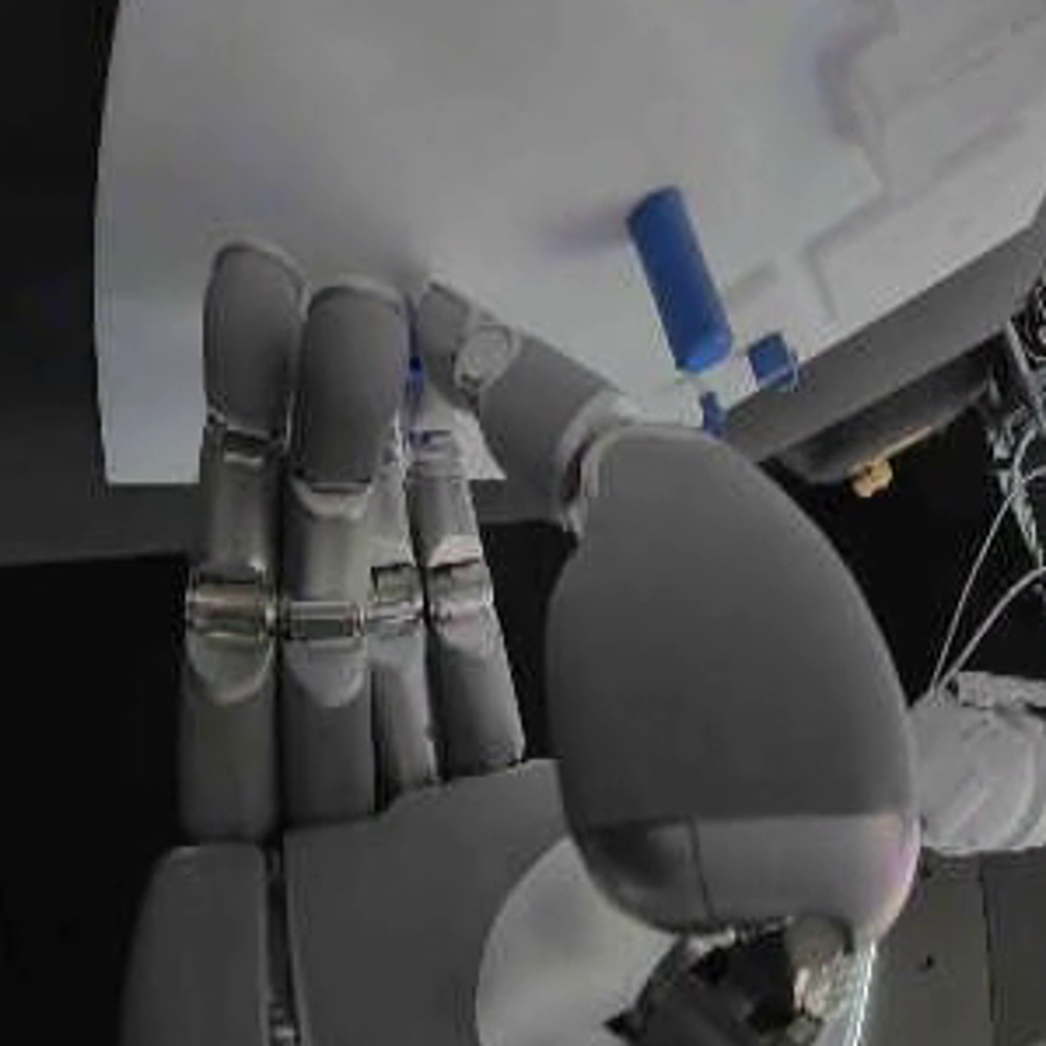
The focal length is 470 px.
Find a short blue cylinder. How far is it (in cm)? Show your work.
Pixel: (690, 306)
Edge pixels: (650, 193), (709, 365)
Apparent span = √((709 − 650)² + (365 − 193)²) = 182 px
Physical span ≈ 4.3 cm
Depth = focal length × physical span / apparent span = 470 × 4.3 / 182 = 11.1 cm
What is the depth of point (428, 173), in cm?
10.2
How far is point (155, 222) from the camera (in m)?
0.080
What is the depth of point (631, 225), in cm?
12.2
